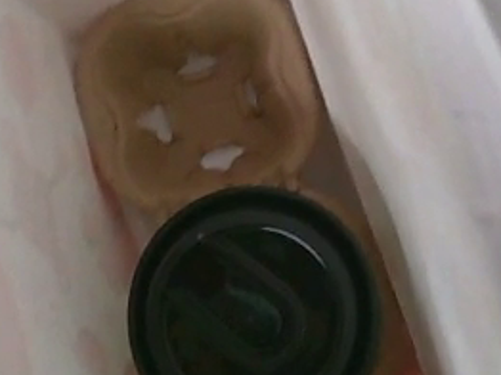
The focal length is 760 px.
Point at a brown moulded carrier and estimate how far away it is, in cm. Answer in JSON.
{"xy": [192, 100], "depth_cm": 36.1}
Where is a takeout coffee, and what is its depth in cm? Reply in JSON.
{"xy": [253, 314], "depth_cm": 25.6}
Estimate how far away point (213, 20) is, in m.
0.34
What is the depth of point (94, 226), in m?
0.32
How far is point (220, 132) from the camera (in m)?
0.36
